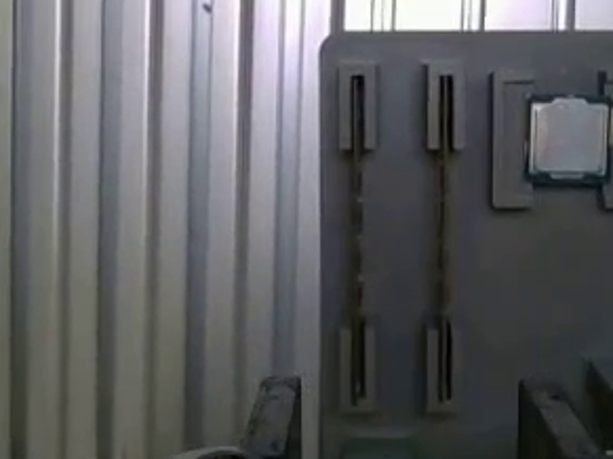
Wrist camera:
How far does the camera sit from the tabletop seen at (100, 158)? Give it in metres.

Estimated at 0.370 m.

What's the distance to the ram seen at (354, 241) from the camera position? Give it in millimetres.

The ram seen at (354, 241) sits about 360 mm away.

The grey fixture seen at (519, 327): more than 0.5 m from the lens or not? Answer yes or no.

No

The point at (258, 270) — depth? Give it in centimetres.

Approximately 37.4 cm.

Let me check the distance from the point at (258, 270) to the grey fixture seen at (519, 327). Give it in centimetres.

It's about 11.7 cm.

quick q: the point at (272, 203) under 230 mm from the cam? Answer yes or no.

No

